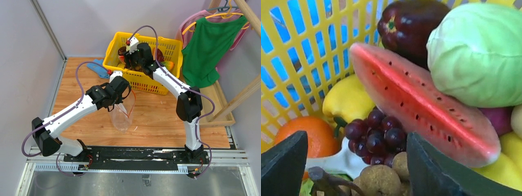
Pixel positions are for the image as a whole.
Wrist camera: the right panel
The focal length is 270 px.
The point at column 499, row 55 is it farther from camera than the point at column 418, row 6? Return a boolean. False
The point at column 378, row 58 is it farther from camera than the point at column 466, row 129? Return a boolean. True
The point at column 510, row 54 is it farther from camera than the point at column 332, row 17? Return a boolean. False
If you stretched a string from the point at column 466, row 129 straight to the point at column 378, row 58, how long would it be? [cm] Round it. 10
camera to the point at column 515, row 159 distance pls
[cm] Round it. 26
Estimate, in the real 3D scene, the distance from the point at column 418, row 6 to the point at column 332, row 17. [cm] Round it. 9
